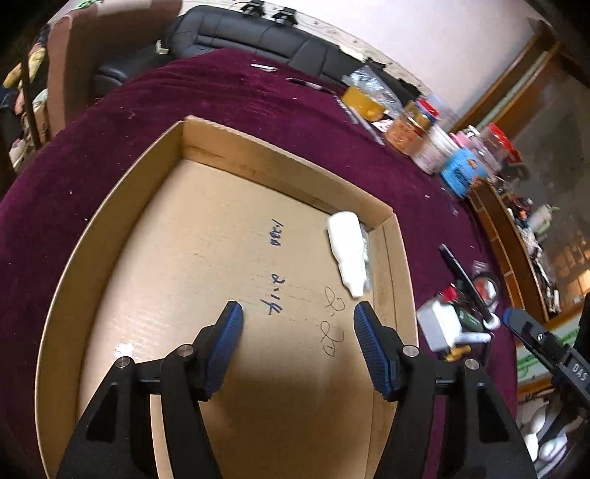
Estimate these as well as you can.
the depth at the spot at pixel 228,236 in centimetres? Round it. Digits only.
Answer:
15
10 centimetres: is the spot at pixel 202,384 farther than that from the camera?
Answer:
No
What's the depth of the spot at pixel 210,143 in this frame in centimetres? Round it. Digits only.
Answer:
15
